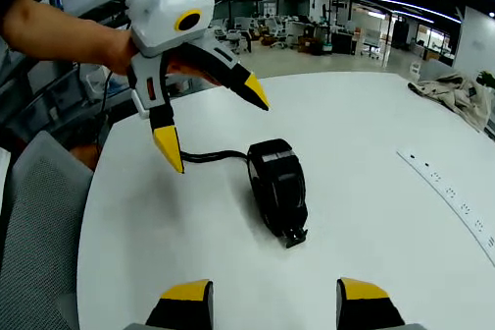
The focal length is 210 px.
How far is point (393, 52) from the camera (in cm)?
411.5
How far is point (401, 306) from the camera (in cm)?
16.5
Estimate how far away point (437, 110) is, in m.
0.529
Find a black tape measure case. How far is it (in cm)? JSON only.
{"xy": [275, 172], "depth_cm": 19.1}
